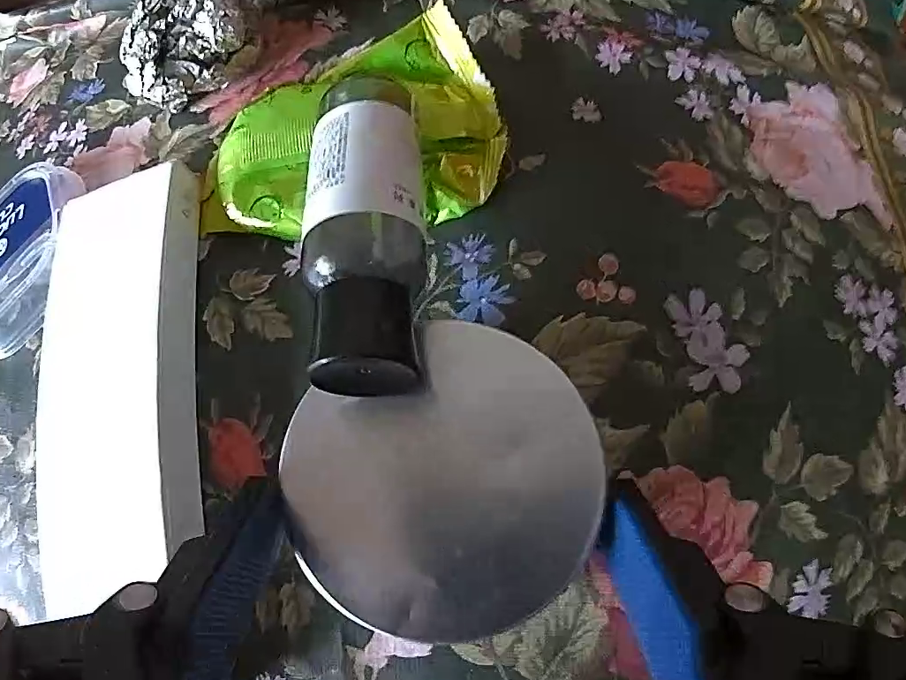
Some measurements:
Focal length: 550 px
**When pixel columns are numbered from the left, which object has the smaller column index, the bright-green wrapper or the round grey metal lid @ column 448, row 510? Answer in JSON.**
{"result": "the bright-green wrapper"}

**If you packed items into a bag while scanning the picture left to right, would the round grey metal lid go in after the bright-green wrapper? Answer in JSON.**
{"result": "yes"}

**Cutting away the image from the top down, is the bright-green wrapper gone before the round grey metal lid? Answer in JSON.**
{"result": "yes"}

